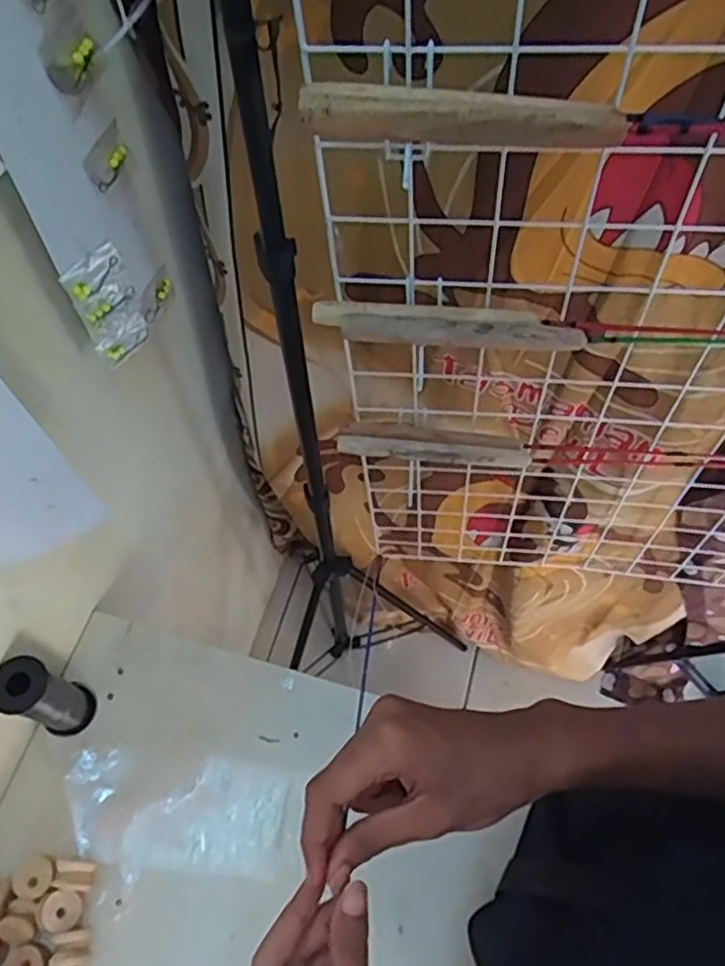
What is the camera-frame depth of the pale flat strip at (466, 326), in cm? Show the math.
Edge pixels: (311, 319), (586, 335)
True size across the line of sight: about 21.2 cm
Size in pixels = sqrt((586 - 311)^2 + (335 - 319)^2) = 275 px
Focal length: about 710 px
Distance from the camera = focal length * true size / size in pixels = 710 * 21.2 / 275 = 54.7 cm
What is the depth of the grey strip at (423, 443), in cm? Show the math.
Edge pixels: (338, 436), (530, 455)
True size across the line of sight: about 19.3 cm
Size in pixels = sqrt((530 - 338)^2 + (455 - 436)^2) = 193 px
Distance from the camera = focal length * true size / size in pixels = 710 * 19.3 / 193 = 71.0 cm
